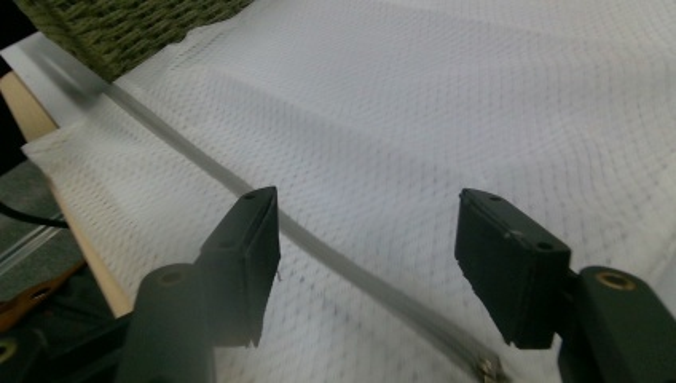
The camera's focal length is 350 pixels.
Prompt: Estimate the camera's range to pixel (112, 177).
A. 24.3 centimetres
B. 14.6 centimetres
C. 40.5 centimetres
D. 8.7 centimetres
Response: A

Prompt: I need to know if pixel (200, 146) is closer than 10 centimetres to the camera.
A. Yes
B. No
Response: B

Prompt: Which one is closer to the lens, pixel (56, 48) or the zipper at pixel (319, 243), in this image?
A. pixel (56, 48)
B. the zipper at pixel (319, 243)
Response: B

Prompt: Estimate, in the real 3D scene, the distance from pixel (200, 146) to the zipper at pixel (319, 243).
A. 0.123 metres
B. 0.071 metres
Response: A

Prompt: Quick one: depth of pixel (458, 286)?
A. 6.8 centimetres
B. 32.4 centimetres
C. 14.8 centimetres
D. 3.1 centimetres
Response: C

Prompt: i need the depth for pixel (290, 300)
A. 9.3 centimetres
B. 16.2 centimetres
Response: B

